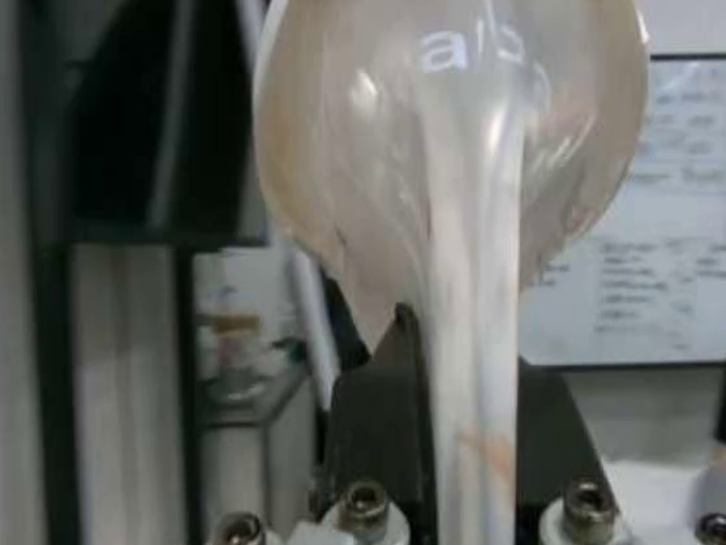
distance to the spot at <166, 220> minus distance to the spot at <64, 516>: 0.18 m
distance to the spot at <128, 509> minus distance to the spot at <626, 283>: -1.34 m
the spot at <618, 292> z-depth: 2.42 m
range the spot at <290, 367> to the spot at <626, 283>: 1.31 m
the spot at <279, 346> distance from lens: 2.47 m
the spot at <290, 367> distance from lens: 2.34 m
